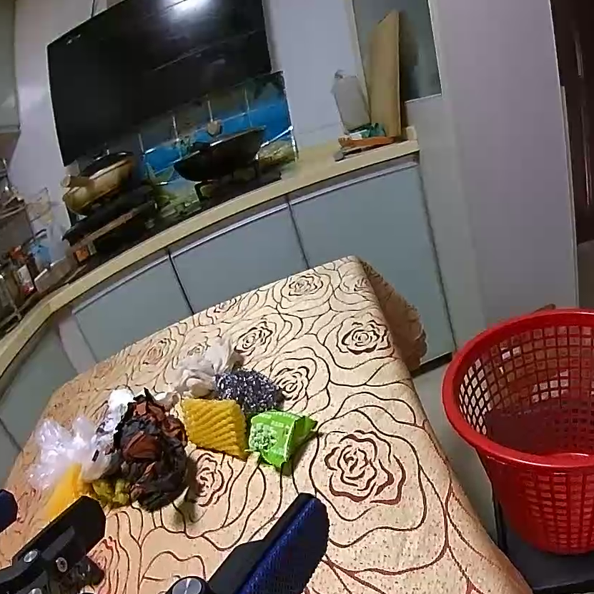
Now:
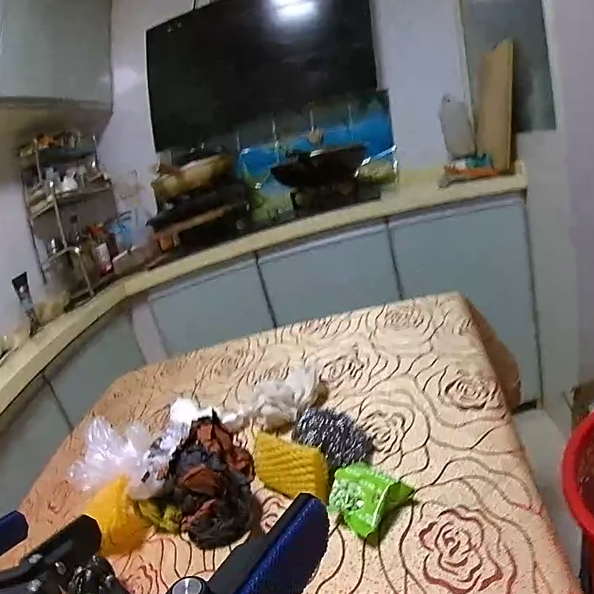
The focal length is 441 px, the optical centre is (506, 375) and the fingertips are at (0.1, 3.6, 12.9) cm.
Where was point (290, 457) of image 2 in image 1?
[212, 413]
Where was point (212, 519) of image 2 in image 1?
[155, 478]
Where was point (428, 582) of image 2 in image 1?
[334, 495]
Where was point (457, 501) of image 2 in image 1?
[354, 427]
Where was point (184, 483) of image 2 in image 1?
[128, 452]
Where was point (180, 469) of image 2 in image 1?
[123, 441]
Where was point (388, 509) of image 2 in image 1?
[297, 442]
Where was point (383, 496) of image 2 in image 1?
[290, 431]
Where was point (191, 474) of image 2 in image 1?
[133, 442]
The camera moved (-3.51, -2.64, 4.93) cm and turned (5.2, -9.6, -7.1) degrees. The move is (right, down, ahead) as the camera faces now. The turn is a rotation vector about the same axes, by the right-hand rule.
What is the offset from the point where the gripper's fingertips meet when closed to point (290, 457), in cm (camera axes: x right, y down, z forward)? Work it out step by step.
In image 1: (212, 413)
Lens distortion: too large to triangulate
Depth by eye ≈ 28.7 cm
Right of the camera ≈ -15.6 cm
Down from the camera ≈ 6.0 cm
Offset = (right, down, depth) - fingertips = (-15.6, 6.0, 28.7) - (0.1, 3.6, 12.9) = (-15.7, 2.4, 15.8) cm
Between the fingers? no
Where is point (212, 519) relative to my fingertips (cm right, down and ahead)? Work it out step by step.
In image 1: (155, 478)
Lens distortion: too large to triangulate
Depth by eye ≈ 25.7 cm
Right of the camera ≈ -21.5 cm
Down from the camera ≈ 10.5 cm
Offset = (right, down, depth) - fingertips = (-21.5, 10.5, 25.7) - (0.1, 3.6, 12.9) = (-21.6, 6.9, 12.8) cm
Between the fingers? no
